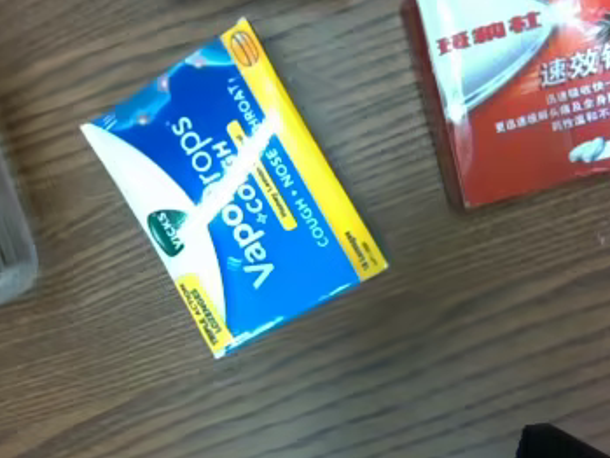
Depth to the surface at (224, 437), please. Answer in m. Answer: 0.266m or so.
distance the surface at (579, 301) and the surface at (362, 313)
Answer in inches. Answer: Best guess: 3.5in.
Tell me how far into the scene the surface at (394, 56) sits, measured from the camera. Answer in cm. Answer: Somewhere near 24.8cm.
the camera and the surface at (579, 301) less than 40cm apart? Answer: yes
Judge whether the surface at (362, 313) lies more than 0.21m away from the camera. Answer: yes
